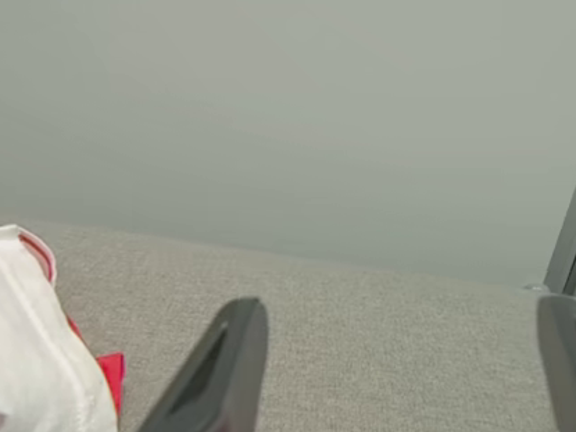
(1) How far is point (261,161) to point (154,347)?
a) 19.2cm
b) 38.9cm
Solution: b) 38.9cm
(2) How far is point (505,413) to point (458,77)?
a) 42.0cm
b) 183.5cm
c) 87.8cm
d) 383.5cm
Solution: a) 42.0cm
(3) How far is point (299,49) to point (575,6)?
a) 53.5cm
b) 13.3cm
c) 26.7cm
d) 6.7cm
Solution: c) 26.7cm
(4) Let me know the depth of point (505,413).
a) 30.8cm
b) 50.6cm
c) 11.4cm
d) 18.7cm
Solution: a) 30.8cm
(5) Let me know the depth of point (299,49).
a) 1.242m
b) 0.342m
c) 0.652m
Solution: c) 0.652m
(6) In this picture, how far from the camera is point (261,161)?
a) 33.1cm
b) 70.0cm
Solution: b) 70.0cm
